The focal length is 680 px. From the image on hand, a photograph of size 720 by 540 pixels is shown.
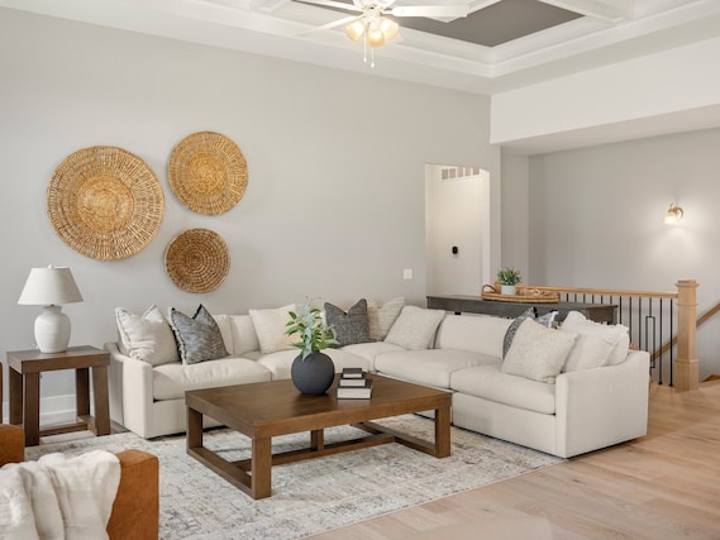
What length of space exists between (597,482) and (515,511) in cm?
71

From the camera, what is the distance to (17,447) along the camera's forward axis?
8.55ft

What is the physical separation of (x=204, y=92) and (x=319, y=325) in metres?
2.73

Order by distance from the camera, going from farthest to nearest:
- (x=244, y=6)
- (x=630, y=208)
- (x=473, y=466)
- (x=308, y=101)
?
(x=630, y=208) > (x=308, y=101) > (x=244, y=6) > (x=473, y=466)

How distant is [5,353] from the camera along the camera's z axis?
195 inches

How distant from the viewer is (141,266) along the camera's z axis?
5.56 m

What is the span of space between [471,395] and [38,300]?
3.01 meters

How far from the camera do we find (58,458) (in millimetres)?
2343

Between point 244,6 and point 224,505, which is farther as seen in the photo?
point 244,6

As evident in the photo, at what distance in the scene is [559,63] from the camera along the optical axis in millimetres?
6449

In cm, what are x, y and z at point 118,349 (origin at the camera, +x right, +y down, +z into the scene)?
(-182, 60, 511)

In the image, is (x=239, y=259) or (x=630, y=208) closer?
(x=239, y=259)

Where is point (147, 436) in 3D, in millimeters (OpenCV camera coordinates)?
(-1419, 1115, 4540)

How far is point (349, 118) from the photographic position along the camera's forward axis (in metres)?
6.76

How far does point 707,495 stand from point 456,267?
5.57 metres

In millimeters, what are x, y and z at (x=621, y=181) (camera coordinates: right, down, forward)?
(3114, -1054, 8150)

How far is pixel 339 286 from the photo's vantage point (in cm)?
676

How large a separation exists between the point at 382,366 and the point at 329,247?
1592 mm

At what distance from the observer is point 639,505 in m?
3.46

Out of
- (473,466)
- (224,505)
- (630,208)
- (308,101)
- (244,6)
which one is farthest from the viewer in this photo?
(630,208)

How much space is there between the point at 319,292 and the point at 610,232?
12.8ft

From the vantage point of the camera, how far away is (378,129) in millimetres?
6983

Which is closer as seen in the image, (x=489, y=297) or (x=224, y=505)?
(x=224, y=505)
